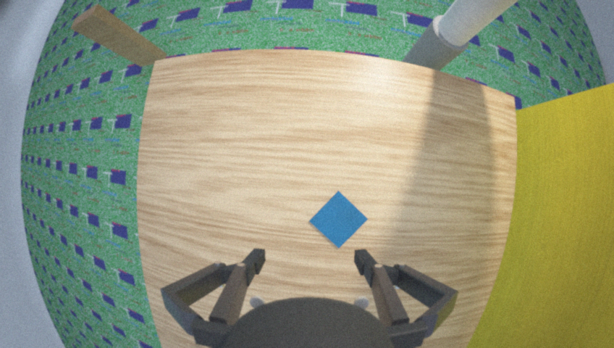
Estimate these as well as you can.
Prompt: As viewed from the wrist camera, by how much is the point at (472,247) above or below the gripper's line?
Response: Down by 9 centimetres

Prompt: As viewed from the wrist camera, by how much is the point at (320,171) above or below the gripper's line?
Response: Up by 6 centimetres

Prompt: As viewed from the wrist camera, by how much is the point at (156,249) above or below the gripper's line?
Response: Down by 10 centimetres

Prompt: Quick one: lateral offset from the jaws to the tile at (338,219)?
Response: Right by 5 centimetres

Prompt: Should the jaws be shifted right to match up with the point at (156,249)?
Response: No

